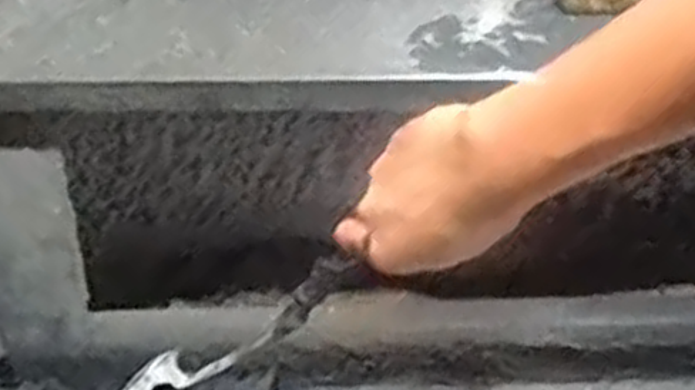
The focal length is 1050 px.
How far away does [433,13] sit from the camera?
751mm

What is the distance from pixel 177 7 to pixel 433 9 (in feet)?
0.622

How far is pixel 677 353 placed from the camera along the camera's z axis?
769 mm

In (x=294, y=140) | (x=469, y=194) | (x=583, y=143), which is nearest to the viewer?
(x=583, y=143)

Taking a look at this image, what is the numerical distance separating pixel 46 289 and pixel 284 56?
28.6 centimetres

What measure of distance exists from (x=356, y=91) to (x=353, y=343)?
0.210 metres

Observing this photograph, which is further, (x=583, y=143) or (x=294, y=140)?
(x=294, y=140)

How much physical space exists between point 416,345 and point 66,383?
0.281 metres

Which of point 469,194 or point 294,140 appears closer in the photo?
point 469,194

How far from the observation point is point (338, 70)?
730 mm

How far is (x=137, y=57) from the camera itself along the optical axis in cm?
76.2

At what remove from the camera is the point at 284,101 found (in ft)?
2.449

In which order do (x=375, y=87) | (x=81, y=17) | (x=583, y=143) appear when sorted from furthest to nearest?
(x=81, y=17) > (x=375, y=87) > (x=583, y=143)

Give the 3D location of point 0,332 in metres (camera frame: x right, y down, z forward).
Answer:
(-0.268, 0.106, 0.872)

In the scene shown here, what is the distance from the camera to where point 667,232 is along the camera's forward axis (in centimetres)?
90.4

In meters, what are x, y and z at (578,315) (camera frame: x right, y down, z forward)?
(0.177, 0.092, 0.795)

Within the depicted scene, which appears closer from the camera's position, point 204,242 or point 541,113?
point 541,113

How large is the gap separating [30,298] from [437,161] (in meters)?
0.459

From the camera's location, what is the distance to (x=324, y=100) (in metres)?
0.737

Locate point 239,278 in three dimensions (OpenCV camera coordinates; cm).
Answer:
(-10.1, 7.9, 103.7)

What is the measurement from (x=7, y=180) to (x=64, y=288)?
9.8 cm

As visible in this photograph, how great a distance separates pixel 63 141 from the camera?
37.93 inches

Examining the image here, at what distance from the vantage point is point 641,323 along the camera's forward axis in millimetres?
777
